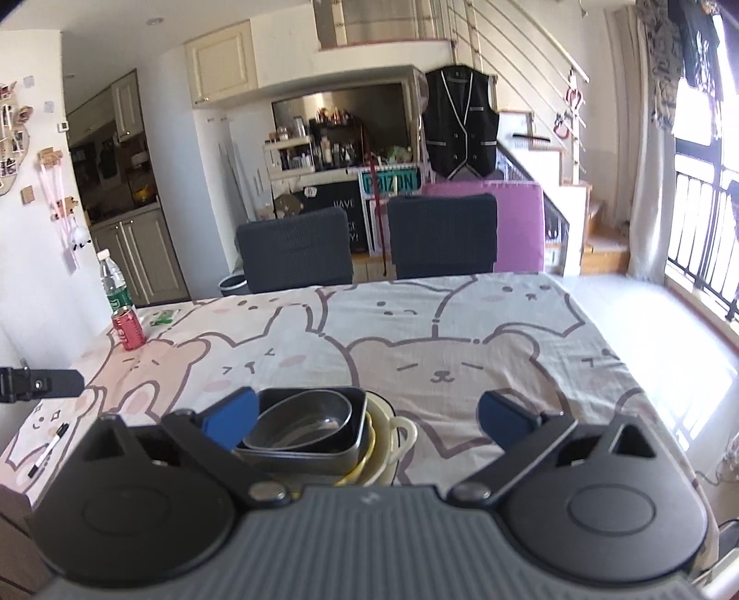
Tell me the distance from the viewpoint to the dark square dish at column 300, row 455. I'd estimate 10.9 in.
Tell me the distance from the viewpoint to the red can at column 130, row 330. I'd estimate 25.0 in.
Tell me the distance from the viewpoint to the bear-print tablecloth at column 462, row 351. I'd estimate 20.8 in.
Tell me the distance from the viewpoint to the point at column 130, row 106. I'd estimate 65.1 in.
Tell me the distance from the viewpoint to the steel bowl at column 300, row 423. I'd estimate 13.8 in.
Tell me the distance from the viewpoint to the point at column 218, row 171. I'd estimate 82.9 in.
